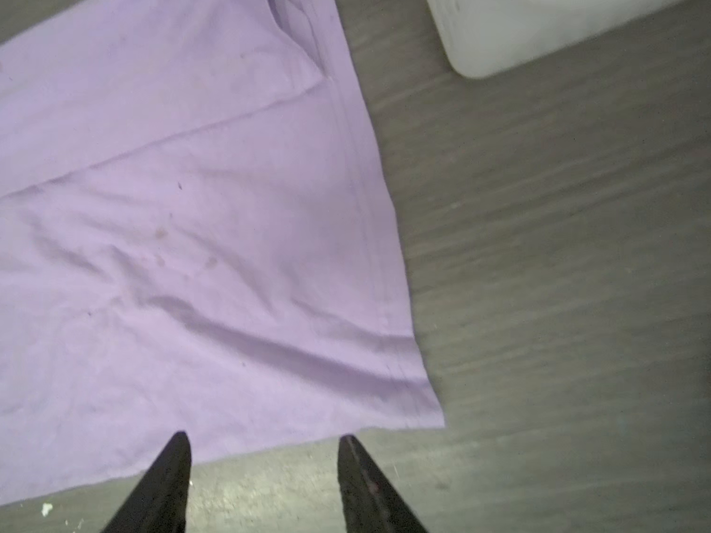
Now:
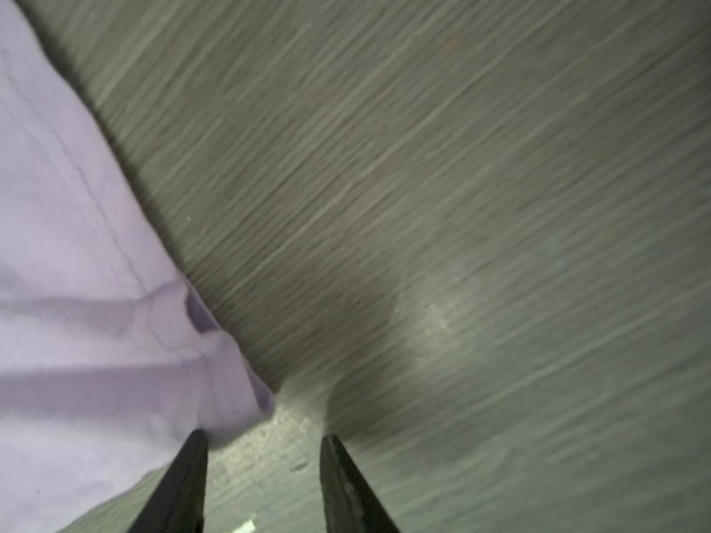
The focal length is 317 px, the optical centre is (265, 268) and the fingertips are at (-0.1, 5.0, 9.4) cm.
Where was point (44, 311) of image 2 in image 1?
[331, 320]
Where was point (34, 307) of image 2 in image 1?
[325, 315]
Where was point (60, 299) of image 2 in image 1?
[338, 317]
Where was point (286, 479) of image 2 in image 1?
[431, 492]
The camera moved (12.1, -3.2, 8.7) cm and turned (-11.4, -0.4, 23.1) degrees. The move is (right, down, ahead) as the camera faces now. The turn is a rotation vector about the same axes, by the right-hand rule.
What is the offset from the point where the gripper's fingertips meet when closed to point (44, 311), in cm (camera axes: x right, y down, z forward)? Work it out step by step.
In image 1: (331, 320)
Lens distortion: small
Corrected for the turn = (331, 320) rotated by (11.4, 0.4, -23.1) degrees = (336, 228)
Disparity in x = 336 - 44 = 292 px
Pixels from centre = 336 - 265 = 71 px
Depth = (focal length * move right - pixels from centre * move ahead) / disparity = (317 * 12.1 - 71 * 8.7) / 292 = (3835.7 - 617.7) / 292 = 3218 / 292 = 11.0 cm
Right of the camera = (x - centre x) * depth / focal length = (44 - 265) * 11.0 / 317 = -7.7 cm
Down from the camera = (y - centre y) * depth / focal length = (311 - 268) * 11.0 / 317 = 1.5 cm
From the fingertips = (right, down, depth) - fingertips = (-7.7, 1.5, 11.0) - (-0.1, 5.0, 9.4) = (-7.6, -3.5, 1.6) cm
Between the fingers? no
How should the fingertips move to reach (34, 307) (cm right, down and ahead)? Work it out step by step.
In image 1: (325, 315)
Lens distortion: small
Corrected for the turn = (325, 315) rotated by (11.4, 0.4, -23.1) degrees = (328, 226)
Disparity in x = 328 - 34 = 294 px
Pixels from centre = 328 - 265 = 63 px
Depth = (focal length * move right - pixels from centre * move ahead) / disparity = (317 * 12.1 - 63 * 8.7) / 294 = (3835.7 - 548.1) / 294 = 3287.6 / 294 = 11.2 cm
Right of the camera = (x - centre x) * depth / focal length = (34 - 265) * 11.2 / 317 = -8.2 cm
Down from the camera = (y - centre y) * depth / focal length = (307 - 268) * 11.2 / 317 = 1.4 cm
From the fingertips = (right, down, depth) - fingertips = (-8.2, 1.4, 11.2) - (-0.1, 5.0, 9.4) = (-8.1, -3.6, 1.8) cm
Between the fingers? no
